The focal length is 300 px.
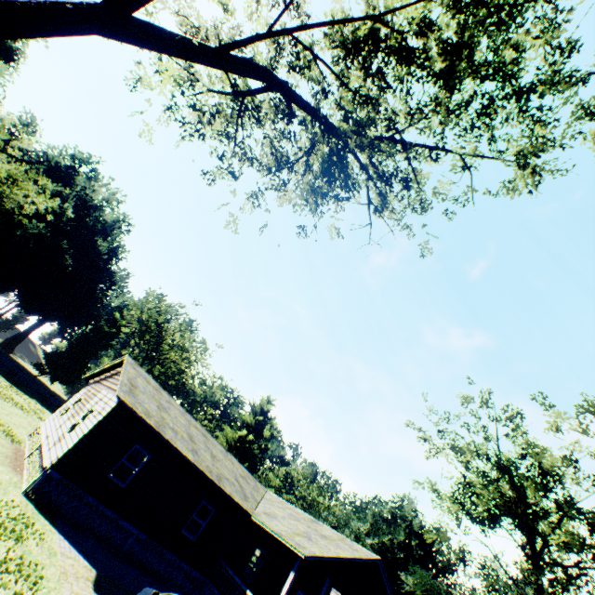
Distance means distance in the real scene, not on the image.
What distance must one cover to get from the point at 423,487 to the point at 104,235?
3198 inches

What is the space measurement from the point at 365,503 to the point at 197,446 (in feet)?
209

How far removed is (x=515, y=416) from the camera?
23.0 metres

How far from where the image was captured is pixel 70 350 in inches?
2756

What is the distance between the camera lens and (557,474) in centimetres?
1933

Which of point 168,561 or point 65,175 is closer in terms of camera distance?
point 168,561

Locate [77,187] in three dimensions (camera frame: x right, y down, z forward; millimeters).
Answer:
(-50626, -25366, 68500)

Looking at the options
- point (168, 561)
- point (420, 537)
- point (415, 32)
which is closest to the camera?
point (415, 32)

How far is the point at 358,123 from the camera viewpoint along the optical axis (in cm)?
1034

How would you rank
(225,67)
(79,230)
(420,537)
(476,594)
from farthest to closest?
(476,594) > (79,230) > (420,537) > (225,67)

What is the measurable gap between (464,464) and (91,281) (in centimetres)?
6311

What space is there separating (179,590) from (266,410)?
156 feet

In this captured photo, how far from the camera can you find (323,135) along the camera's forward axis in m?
10.5

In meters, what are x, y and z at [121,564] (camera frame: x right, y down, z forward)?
(-7.56, 11.46, 12.76)

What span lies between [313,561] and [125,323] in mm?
76574

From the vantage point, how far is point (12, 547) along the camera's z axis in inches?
324

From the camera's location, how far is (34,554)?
879cm

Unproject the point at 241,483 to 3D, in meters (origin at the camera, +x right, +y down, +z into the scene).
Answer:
(-3.60, 11.94, 19.06)

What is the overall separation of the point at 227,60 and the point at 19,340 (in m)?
93.7

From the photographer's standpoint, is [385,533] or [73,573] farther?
[385,533]

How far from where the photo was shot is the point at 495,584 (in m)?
24.3

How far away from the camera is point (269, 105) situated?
11586 millimetres

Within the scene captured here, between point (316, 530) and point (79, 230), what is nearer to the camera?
point (316, 530)
